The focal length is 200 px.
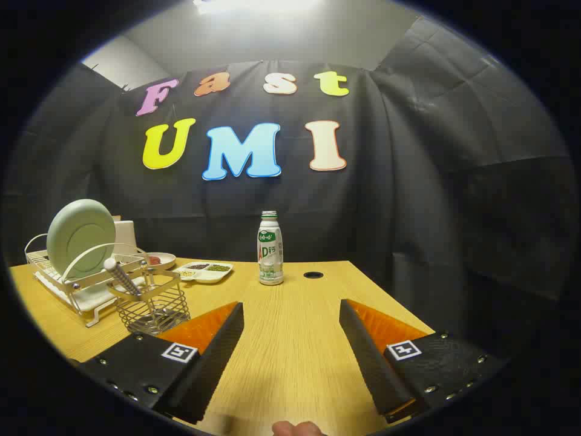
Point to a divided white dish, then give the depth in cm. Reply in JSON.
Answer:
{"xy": [205, 271], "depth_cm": 48.4}

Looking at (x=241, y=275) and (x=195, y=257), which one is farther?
(x=195, y=257)

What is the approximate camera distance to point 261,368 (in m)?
0.15

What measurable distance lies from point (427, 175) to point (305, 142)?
533mm

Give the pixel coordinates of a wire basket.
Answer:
(152,304)

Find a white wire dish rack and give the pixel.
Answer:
(60,278)

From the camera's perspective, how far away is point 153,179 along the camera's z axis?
2.527ft

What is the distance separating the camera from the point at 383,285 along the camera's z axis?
736 millimetres

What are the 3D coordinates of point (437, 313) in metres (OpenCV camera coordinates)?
(0.514, 0.374, 0.466)

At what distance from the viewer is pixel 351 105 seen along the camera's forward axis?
2.718 feet

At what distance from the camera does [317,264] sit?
0.64 meters

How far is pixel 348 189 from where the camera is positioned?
797 millimetres

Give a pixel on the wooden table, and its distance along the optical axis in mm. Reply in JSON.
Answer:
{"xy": [288, 352], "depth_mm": 186}

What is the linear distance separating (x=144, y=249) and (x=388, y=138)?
50.91 inches

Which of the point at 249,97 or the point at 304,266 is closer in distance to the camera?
the point at 304,266

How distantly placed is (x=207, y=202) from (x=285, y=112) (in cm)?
59.5

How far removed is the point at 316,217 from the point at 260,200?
0.794 ft

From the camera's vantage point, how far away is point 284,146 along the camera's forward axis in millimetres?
812

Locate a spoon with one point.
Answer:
(121,278)

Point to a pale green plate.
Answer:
[81,237]

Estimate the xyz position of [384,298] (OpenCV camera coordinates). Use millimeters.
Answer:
(186, 181, 329)

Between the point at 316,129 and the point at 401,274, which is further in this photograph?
the point at 316,129

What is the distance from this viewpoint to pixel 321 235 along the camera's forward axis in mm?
796
